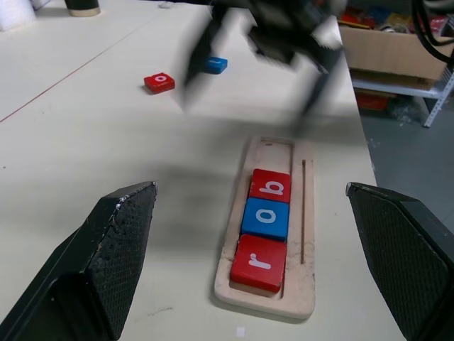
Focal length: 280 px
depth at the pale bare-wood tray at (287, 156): 26.7cm
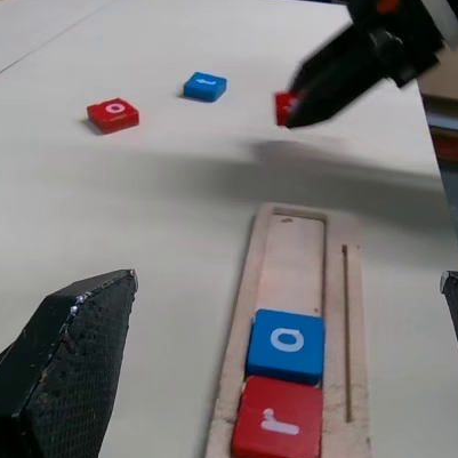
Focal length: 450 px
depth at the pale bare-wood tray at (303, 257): 25.1cm
